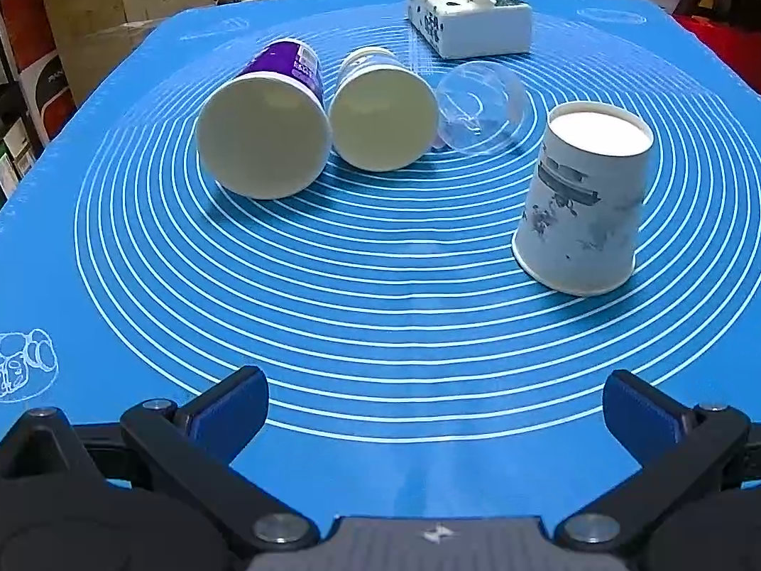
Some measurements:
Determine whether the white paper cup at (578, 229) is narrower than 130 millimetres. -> Yep.
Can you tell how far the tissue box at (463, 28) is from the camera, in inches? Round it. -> Looks like 17 inches.
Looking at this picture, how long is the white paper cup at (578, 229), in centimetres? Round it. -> Around 9 centimetres long.
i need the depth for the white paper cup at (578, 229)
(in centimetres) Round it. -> 24 centimetres from the camera.
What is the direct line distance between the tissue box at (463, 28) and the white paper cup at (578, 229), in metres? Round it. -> Just about 0.28 metres.
